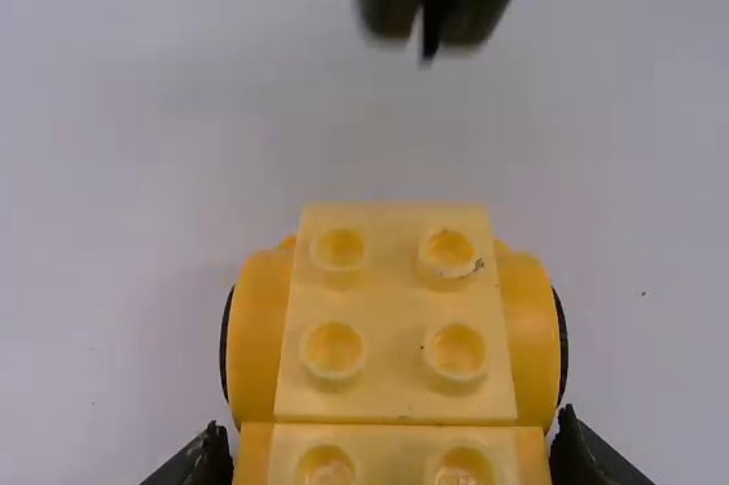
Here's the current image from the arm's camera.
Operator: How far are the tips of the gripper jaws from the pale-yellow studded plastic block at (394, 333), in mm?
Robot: It's 34 millimetres.
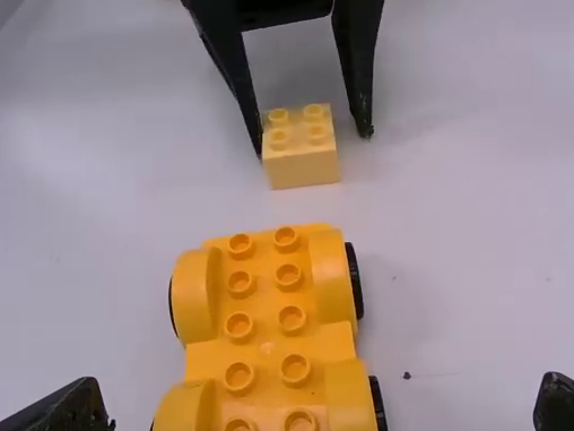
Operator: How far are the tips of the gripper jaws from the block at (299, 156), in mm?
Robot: It's 117 millimetres.
